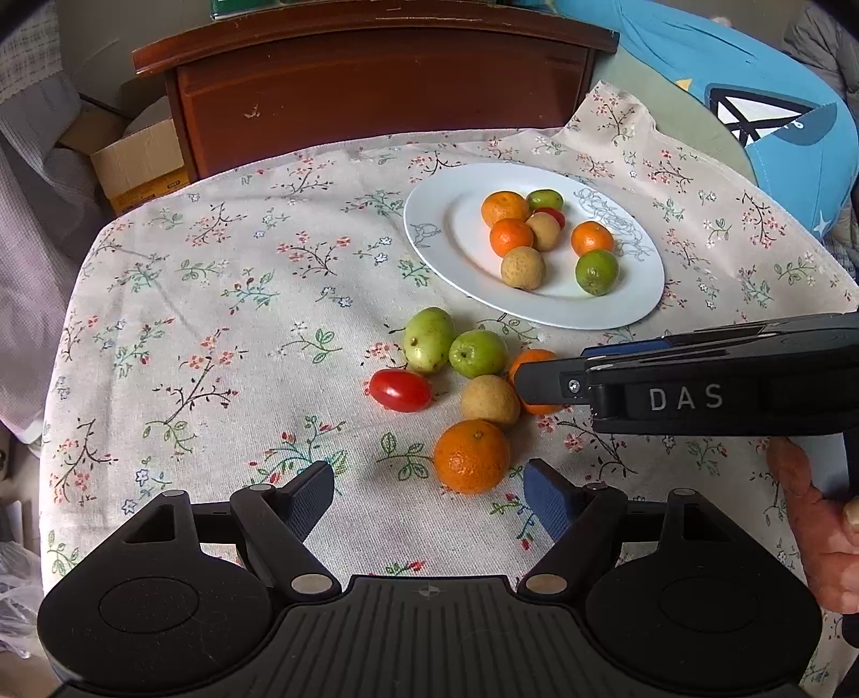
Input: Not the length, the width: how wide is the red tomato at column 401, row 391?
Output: 2.1 cm
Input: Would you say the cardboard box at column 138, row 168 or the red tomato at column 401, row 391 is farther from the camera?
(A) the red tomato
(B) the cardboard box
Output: B
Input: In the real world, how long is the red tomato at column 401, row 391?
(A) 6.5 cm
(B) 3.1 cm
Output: B
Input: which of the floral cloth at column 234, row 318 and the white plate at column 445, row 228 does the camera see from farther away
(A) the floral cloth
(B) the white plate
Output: B
